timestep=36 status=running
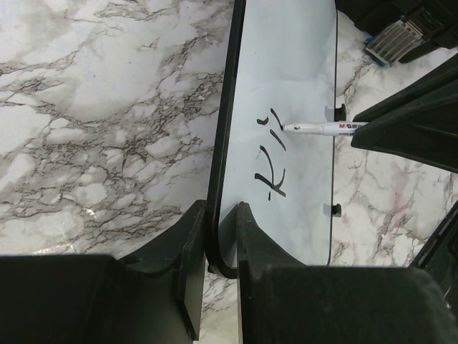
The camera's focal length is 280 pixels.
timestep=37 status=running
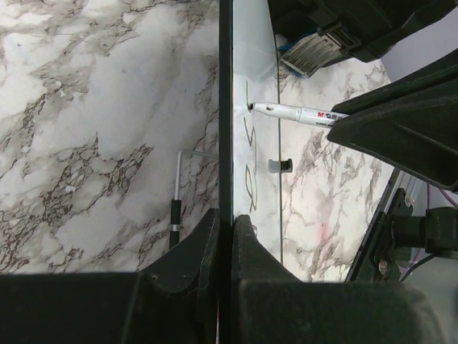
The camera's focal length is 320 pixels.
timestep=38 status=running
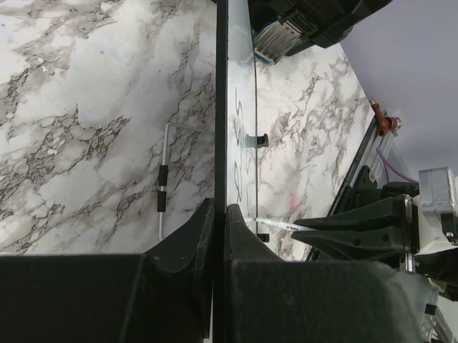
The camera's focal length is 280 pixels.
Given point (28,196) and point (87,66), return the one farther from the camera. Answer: point (87,66)
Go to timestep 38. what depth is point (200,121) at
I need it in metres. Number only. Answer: 0.399
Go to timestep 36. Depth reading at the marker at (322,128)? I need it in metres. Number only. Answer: 0.201
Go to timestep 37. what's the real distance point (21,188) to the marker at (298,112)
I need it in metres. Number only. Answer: 0.231
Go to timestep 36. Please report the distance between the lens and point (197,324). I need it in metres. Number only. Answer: 0.103
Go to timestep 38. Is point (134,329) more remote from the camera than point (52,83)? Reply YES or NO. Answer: NO
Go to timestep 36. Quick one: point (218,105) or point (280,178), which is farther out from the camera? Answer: point (218,105)
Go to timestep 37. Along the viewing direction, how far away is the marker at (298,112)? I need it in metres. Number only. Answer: 0.189
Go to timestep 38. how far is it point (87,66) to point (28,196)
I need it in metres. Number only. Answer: 0.154
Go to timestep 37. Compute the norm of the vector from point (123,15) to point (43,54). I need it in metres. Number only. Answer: 0.093
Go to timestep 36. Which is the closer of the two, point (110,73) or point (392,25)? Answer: point (110,73)
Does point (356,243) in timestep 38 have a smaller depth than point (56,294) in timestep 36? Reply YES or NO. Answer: NO
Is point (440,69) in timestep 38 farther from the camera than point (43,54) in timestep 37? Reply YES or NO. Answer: YES
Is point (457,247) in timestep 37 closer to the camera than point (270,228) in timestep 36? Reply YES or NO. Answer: NO
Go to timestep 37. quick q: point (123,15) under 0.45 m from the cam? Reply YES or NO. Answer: YES
